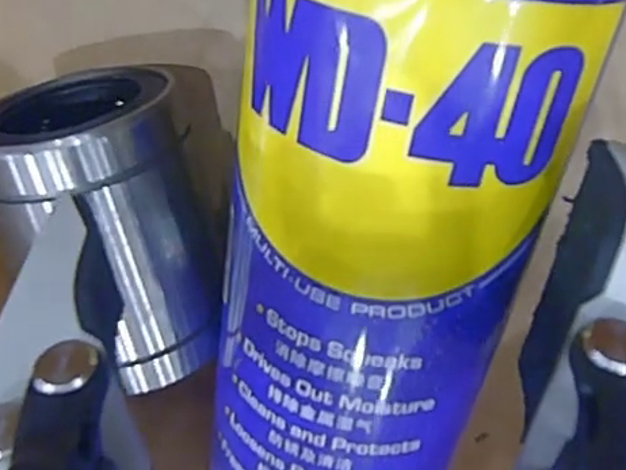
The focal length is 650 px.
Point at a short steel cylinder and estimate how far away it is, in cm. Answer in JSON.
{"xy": [95, 138], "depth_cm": 13.5}
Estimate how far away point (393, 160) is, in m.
0.100
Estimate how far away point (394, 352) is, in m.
0.120
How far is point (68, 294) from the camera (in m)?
0.099
